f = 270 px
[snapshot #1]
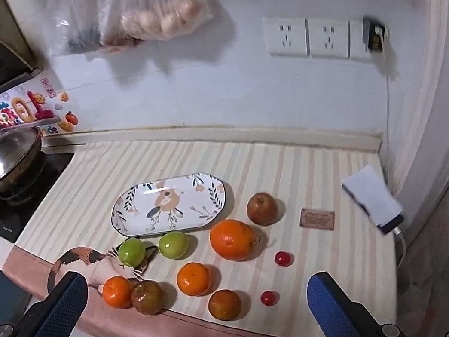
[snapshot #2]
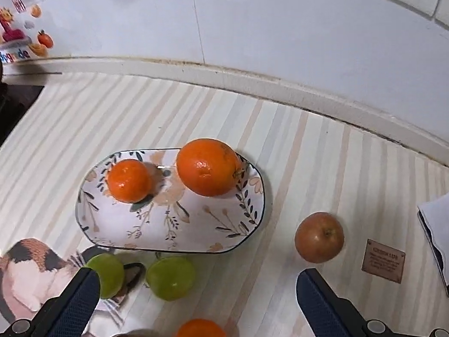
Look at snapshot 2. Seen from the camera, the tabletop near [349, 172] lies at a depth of 370mm.
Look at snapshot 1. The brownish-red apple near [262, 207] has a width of 65mm.
